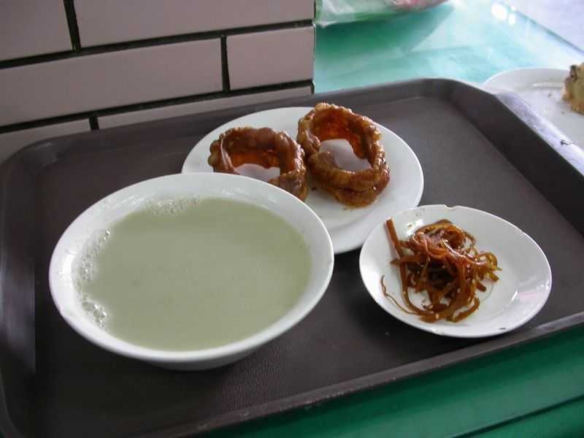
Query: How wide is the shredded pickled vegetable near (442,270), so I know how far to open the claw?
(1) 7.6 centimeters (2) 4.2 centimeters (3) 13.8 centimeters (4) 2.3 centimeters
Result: (1)
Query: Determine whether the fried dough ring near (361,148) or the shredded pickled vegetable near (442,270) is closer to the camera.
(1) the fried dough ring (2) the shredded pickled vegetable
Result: (2)
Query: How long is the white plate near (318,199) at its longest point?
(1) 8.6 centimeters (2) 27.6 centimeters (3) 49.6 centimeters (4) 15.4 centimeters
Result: (4)
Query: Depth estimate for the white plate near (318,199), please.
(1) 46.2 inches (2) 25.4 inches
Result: (2)
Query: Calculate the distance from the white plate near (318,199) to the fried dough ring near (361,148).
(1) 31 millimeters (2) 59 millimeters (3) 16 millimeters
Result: (2)
